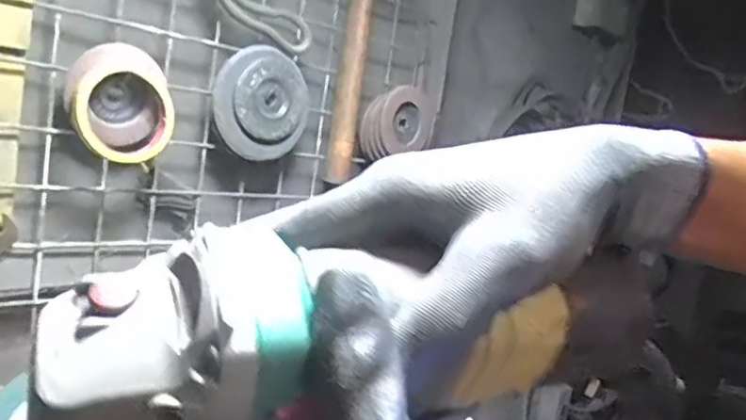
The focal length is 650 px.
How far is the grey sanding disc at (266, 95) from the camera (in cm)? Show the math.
Edges: (261, 44), (261, 161)
Actual span ≈ 12.7 cm
Span in pixels = 161 − 44 = 117 px
Distance = focal length × actual span ÷ span in pixels = 650 × 12.7 ÷ 117 = 70.6 cm
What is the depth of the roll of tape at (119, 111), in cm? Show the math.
Edges: (120, 42), (120, 164)
Actual span ≈ 11.2 cm
Span in pixels = 164 − 42 = 122 px
Distance = focal length × actual span ÷ span in pixels = 650 × 11.2 ÷ 122 = 59.7 cm
